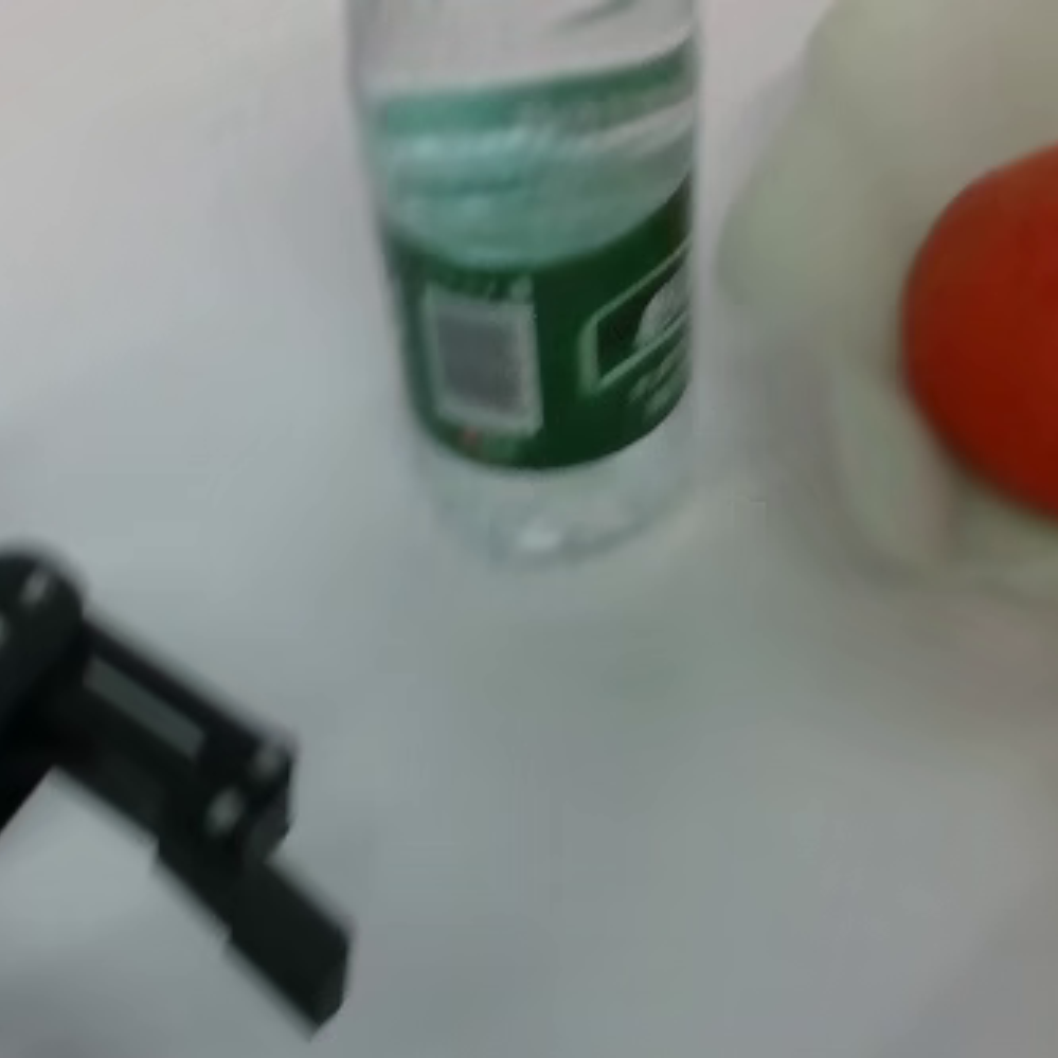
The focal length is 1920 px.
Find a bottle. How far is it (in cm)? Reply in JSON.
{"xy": [525, 125], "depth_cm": 31.4}
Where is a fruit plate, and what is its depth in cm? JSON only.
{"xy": [919, 93], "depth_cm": 40.5}
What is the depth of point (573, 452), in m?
0.371
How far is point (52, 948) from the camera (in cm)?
36.5
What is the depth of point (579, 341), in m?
0.346
